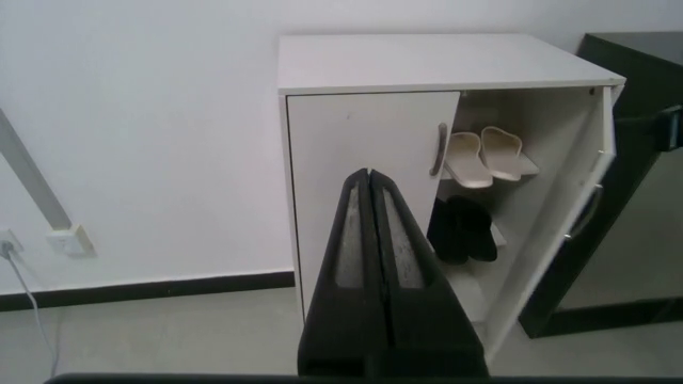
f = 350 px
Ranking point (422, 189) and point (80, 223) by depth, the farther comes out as point (80, 223).
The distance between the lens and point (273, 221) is 0.914 m.
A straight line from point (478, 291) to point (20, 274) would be 1.204 m long.
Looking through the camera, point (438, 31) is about 0.676 m away.
